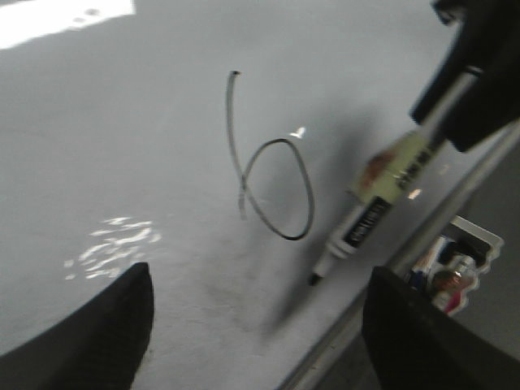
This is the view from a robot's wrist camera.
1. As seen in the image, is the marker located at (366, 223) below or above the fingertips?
above
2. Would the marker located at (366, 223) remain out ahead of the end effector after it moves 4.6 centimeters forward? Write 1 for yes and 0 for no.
1
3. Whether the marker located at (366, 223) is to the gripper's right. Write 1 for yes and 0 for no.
1
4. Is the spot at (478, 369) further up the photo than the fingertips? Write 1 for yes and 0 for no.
0
